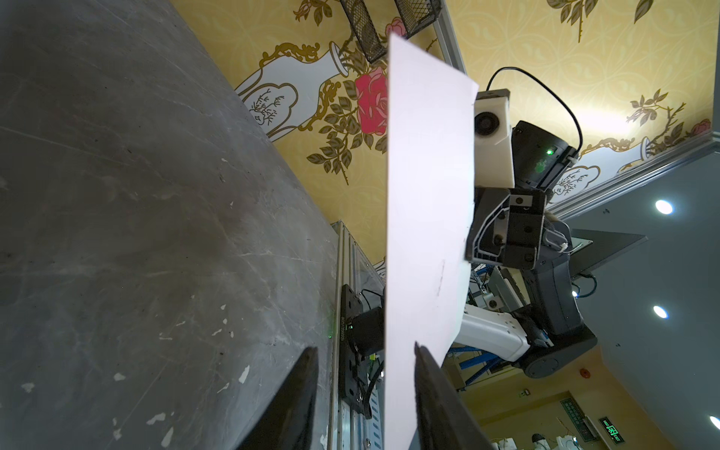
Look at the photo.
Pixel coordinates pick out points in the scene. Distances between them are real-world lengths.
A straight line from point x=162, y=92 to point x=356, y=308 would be 17 inches long.
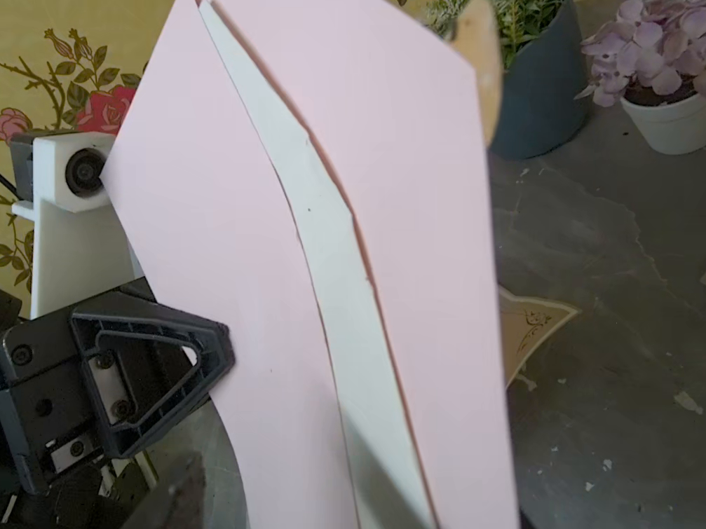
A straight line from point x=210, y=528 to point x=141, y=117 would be 16 inches long.
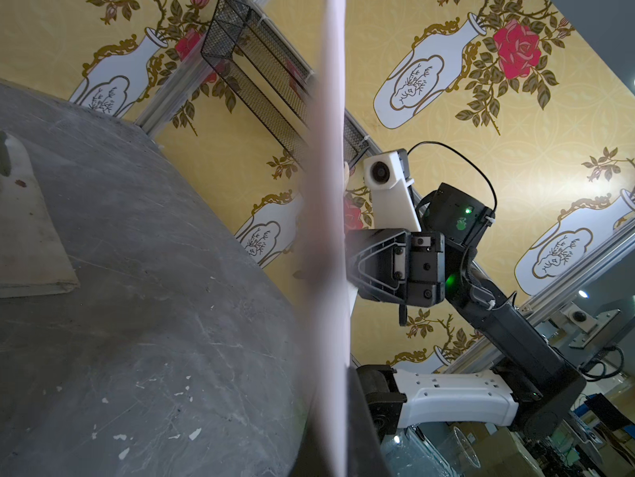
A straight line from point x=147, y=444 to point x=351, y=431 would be 12 inches long.
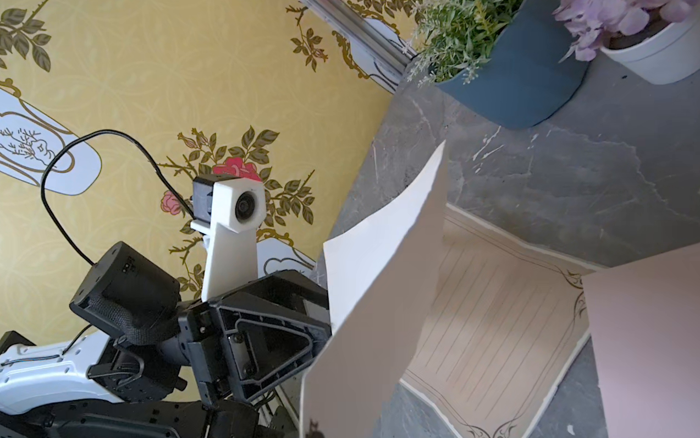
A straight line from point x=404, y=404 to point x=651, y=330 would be 9 inches long.
